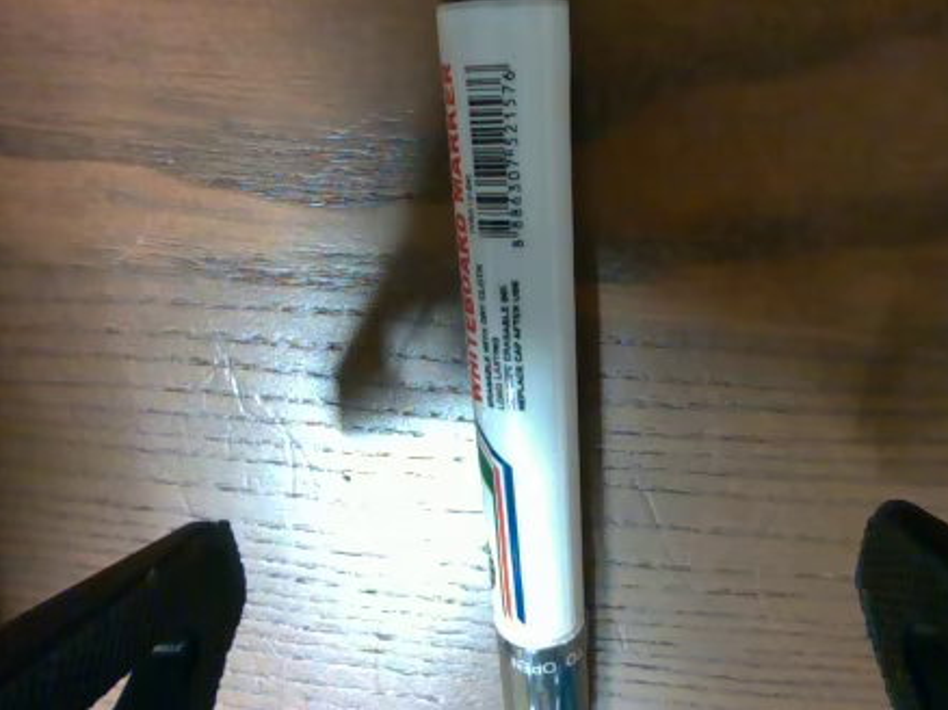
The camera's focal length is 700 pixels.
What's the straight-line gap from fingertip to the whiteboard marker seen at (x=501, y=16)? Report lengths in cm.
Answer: 7.1 cm
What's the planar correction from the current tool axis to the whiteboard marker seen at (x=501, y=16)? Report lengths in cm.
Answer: 0.5 cm left / 6.9 cm up
